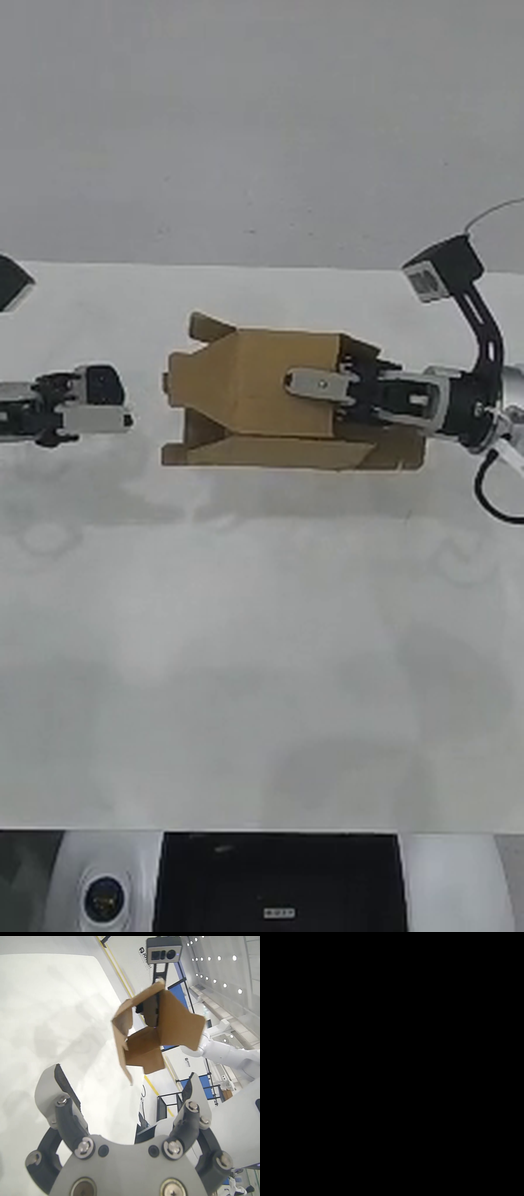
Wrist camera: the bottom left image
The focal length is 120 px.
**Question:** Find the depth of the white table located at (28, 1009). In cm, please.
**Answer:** 22.3cm

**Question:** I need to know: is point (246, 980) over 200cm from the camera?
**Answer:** yes

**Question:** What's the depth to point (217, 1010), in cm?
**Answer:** 521.9cm

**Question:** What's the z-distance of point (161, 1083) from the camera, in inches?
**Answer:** 108.8in

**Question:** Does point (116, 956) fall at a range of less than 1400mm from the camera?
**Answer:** no

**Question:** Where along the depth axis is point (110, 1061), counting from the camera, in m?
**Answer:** 0.419m

